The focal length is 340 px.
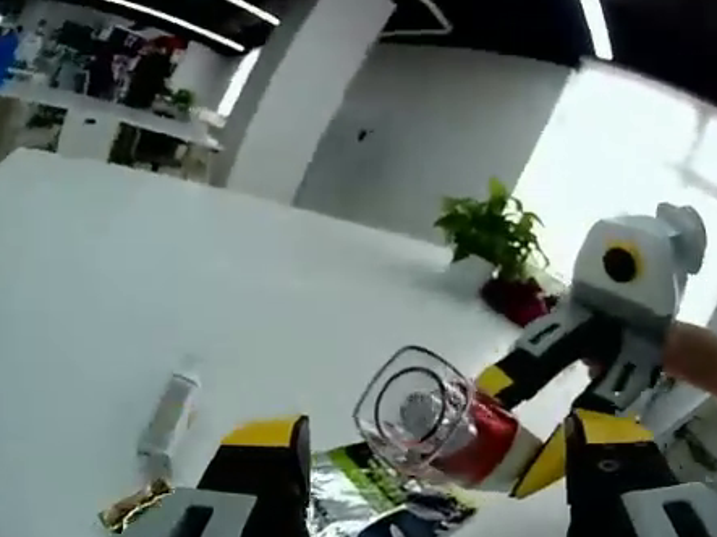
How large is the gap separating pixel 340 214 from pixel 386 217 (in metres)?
0.510

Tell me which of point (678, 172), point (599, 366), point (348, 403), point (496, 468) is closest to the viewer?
point (496, 468)

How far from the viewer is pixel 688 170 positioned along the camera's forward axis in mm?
1422

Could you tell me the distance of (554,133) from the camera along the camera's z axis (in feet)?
6.754

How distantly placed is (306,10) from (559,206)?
240.5 cm

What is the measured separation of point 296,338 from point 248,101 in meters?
2.553

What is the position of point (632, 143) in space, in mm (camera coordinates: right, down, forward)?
(1831, -903, 1692)

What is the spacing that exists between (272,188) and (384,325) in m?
2.478

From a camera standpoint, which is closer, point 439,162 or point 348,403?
point 348,403

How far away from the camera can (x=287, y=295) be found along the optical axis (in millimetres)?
535

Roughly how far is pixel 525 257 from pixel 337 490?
38.73 inches

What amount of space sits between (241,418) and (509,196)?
103.8cm

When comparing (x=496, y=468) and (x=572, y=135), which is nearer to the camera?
(x=496, y=468)

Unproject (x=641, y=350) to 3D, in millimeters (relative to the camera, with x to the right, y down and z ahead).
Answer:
(166, 50, 149)

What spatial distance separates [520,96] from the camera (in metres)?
2.213

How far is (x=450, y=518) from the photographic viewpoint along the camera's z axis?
22.6 centimetres

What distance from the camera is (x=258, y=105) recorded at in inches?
90.26

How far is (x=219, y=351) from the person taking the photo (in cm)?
33.5

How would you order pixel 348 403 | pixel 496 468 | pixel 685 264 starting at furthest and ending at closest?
pixel 348 403, pixel 685 264, pixel 496 468

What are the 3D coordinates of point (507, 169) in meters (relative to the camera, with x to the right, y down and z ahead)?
(1.067, -0.742, 2.272)

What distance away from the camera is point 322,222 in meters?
1.174

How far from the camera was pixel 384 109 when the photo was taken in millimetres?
2963
